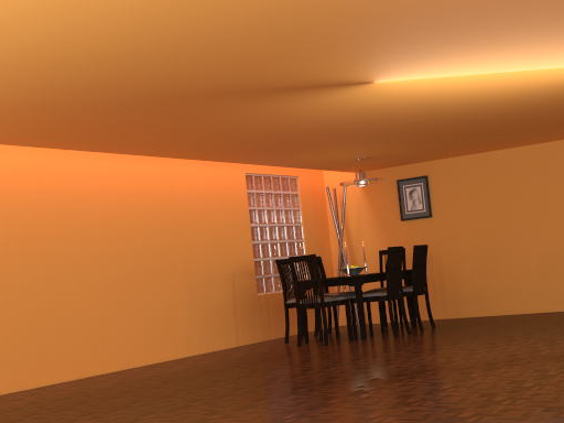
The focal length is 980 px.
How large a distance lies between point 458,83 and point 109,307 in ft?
11.4

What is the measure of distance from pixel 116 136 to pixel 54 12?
3062mm

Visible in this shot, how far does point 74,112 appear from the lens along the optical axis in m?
5.70

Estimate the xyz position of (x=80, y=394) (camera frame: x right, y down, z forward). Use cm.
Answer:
(-131, 120, 630)

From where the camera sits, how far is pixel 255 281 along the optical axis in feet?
32.3

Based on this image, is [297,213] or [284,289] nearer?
[284,289]

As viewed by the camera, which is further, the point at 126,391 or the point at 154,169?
the point at 154,169

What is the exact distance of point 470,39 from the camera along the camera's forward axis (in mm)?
4906

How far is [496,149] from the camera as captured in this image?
10.2 m

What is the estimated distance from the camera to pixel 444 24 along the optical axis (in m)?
4.55

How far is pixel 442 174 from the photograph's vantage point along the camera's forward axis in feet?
34.8

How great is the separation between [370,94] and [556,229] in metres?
4.53

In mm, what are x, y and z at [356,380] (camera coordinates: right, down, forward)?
(427, 973, 5619)

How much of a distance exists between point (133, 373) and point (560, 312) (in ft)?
15.0

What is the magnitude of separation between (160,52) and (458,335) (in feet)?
15.0

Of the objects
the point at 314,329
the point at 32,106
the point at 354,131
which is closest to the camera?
the point at 32,106

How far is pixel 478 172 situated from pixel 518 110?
287cm

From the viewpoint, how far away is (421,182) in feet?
35.2

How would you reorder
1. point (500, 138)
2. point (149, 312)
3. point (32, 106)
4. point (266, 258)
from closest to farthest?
point (32, 106), point (149, 312), point (500, 138), point (266, 258)

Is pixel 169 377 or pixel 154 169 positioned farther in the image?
pixel 154 169

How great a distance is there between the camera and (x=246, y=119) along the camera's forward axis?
6604 millimetres

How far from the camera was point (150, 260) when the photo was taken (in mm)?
8435

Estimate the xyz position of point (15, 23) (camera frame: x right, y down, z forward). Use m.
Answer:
(-1.03, -0.73, 3.75)
